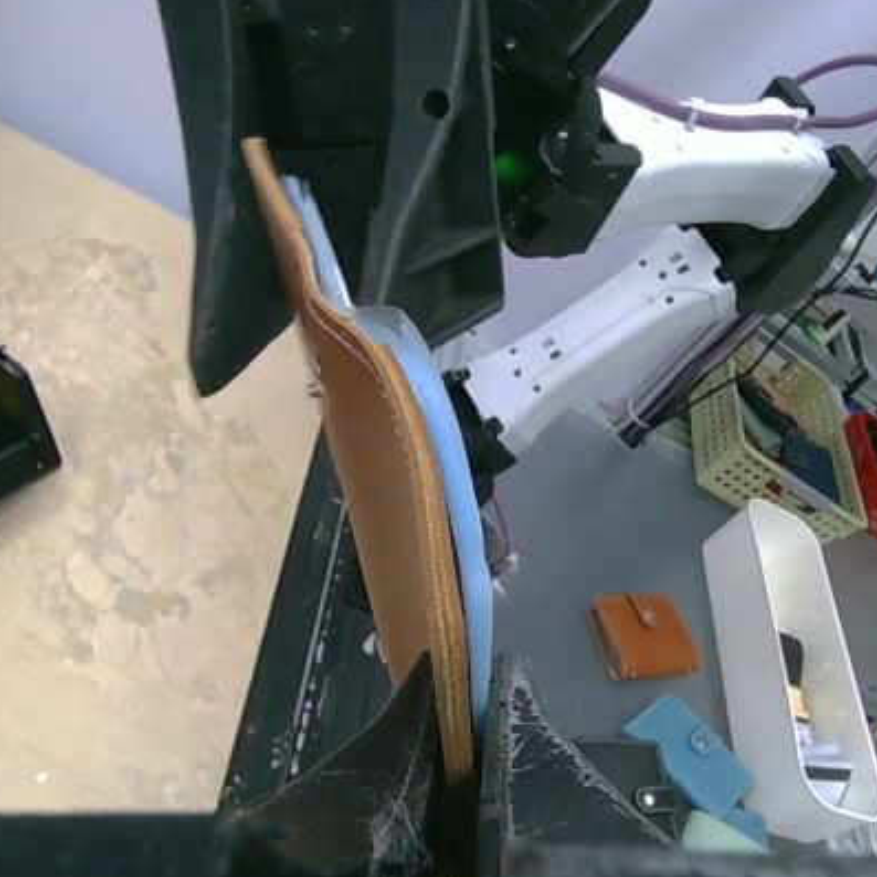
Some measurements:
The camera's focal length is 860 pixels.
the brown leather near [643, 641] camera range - 77.5 centimetres
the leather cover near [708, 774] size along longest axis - 10.5 centimetres
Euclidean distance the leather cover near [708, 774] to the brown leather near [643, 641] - 12.8 centimetres
